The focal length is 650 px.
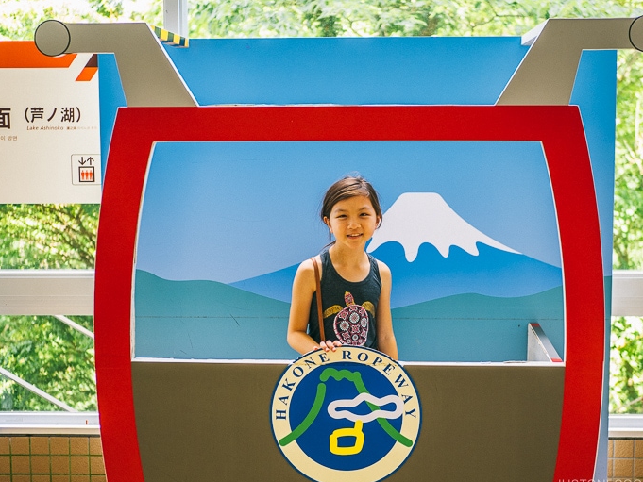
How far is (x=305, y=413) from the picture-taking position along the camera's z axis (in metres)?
1.71

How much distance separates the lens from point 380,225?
2.31m

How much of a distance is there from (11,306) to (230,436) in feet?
5.52

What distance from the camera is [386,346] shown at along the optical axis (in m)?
2.24

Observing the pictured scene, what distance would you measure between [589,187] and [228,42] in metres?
1.34

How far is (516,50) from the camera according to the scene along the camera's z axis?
2.24m

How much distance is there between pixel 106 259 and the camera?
166 centimetres

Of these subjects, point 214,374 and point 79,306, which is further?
point 79,306

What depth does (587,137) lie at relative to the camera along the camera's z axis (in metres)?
2.24

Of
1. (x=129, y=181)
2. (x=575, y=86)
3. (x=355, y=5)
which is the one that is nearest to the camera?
(x=129, y=181)

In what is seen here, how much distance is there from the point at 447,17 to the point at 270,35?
760 millimetres

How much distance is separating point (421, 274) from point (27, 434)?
1.99 meters

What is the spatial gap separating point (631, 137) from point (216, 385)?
216 centimetres

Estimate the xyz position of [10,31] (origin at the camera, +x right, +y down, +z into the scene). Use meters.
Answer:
(-1.36, -0.92, 2.91)

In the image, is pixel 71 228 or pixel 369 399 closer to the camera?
pixel 369 399

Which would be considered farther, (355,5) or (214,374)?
(355,5)

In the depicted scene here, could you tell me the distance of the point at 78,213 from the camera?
116 inches

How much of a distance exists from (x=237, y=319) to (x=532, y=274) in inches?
41.8

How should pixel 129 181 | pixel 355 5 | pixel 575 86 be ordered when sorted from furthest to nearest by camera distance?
pixel 355 5 > pixel 575 86 > pixel 129 181

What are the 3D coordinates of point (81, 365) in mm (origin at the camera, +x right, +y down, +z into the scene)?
(-1123, 584, 3103)

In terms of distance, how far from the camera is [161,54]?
165cm

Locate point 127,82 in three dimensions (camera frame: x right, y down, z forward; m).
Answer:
(-0.49, -0.40, 1.67)

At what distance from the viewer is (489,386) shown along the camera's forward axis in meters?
1.65
